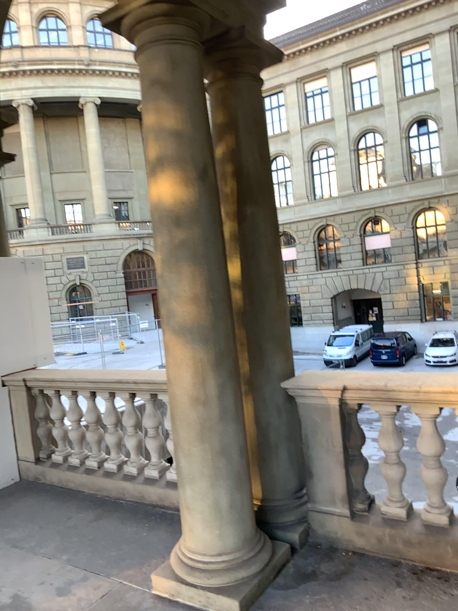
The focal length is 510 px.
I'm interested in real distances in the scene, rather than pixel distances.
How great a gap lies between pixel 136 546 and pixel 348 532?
1.34 meters

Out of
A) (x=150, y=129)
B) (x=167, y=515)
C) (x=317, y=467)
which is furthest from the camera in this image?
(x=167, y=515)

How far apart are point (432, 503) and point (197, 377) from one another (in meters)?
1.47

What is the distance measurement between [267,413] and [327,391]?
44 cm

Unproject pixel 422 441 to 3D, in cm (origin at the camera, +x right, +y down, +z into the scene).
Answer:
(106, 78, 276)

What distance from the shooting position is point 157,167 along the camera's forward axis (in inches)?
104

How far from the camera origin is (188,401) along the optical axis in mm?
2656

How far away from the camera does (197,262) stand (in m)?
2.62

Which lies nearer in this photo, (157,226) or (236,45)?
(157,226)

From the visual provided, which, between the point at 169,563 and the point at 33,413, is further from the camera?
the point at 33,413

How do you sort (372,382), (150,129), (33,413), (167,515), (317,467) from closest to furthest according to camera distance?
(150,129) → (372,382) → (317,467) → (167,515) → (33,413)

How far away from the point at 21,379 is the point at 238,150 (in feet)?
9.63

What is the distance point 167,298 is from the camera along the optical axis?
105 inches

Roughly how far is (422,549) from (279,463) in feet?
3.01

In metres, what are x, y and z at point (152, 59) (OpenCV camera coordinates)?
(-0.39, -1.24, 2.62)

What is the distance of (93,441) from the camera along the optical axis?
4328 mm

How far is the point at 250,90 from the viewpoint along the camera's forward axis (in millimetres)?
3193

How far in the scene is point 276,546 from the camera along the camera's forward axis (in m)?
2.88

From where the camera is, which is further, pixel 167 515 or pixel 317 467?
pixel 167 515

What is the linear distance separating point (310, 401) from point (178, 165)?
61.5 inches

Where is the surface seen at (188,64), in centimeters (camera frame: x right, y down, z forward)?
(-21, -124, 268)

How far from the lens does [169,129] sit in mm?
2617

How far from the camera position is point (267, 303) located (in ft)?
10.5
